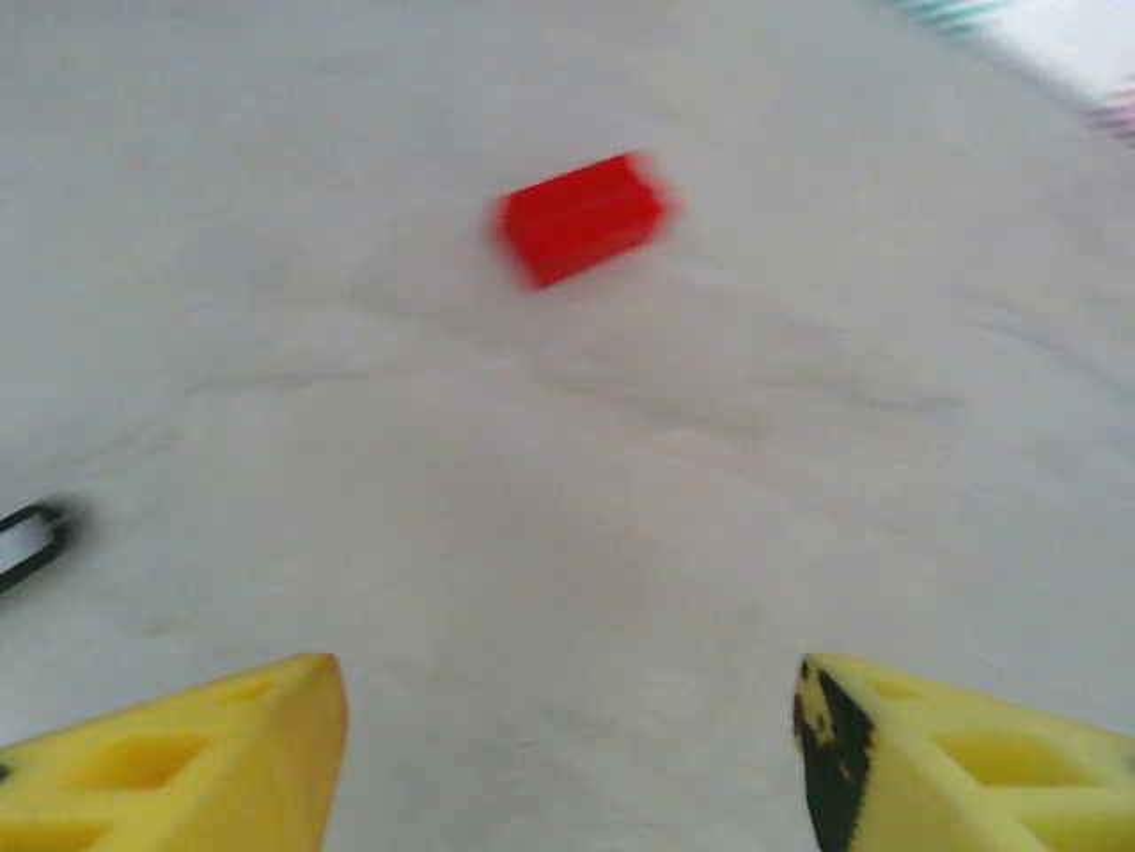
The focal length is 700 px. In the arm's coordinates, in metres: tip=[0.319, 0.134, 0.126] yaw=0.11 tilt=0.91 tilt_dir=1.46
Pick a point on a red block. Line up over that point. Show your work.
Red block: at (577, 217)
Going straight down, the gripper lands at: (458, 719)
Error right in the picture ≈ 0.033 m
Error up in the picture ≈ 0.170 m
Picture right, in the arm's axes = (cos(yaw), sin(yaw)) = (cos(0.11), sin(0.11)) = (0.994, 0.110)
Picture up, in the arm's axes = (-sin(yaw), cos(yaw)) = (-0.110, 0.994)
Move = error right × picture right + error up × picture up = 0.033 × (0.994, 0.110) + 0.170 × (-0.110, 0.994) = (0.014, 0.173) m
New position = tip + move = (0.319, 0.134) + (0.014, 0.173) = (0.333, 0.307) m
Length of the move = √(0.014² + 0.173²) = 0.174 m
Lined up to begin with (within 0.02 m)? 0.174 ≥ 0.02, so no
